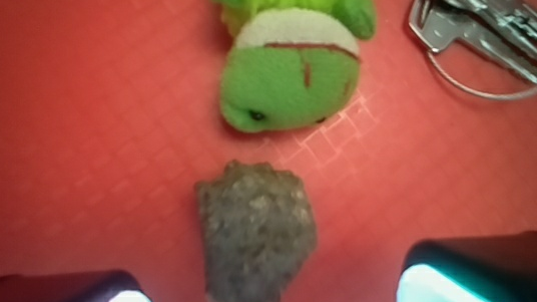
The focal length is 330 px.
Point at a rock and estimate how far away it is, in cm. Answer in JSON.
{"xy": [257, 222], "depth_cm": 8.0}
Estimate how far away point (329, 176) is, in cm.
10.8
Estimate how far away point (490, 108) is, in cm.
11.4
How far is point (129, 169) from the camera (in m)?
0.103
